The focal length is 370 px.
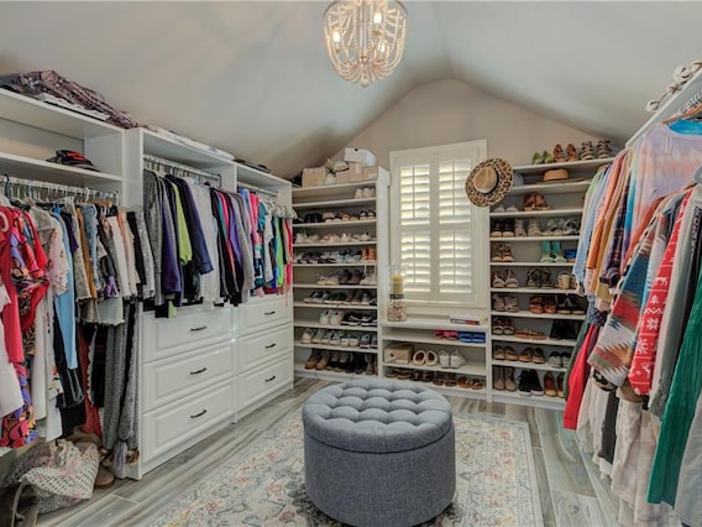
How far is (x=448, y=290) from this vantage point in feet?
11.9

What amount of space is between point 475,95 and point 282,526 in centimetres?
369

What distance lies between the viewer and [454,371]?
333cm

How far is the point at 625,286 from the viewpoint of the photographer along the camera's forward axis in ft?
3.70

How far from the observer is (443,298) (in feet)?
12.0

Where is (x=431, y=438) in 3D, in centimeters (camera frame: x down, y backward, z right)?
(78, -166, 36)

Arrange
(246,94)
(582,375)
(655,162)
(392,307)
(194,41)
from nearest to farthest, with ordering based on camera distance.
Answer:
(655,162), (582,375), (194,41), (246,94), (392,307)

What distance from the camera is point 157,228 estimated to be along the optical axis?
205 cm

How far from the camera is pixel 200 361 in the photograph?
247 centimetres

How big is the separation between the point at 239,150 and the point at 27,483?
2.53 metres

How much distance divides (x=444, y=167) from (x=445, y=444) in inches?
105

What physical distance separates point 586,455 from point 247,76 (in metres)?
3.27

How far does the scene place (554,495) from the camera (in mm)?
1871

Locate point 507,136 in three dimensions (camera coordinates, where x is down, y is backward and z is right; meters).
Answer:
(-1.18, -3.46, 1.46)

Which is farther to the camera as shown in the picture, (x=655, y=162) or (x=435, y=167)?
(x=435, y=167)

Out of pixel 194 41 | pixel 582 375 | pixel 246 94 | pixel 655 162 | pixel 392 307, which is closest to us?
pixel 655 162

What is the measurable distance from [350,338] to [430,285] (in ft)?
3.16

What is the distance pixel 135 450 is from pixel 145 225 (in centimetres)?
124

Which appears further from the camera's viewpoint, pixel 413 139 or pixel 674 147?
pixel 413 139

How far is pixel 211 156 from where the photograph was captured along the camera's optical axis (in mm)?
2605

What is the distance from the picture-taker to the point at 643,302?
42.5 inches

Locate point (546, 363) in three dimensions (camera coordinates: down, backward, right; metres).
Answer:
(0.83, -3.09, 1.64)

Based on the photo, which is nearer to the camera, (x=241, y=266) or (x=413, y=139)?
(x=241, y=266)
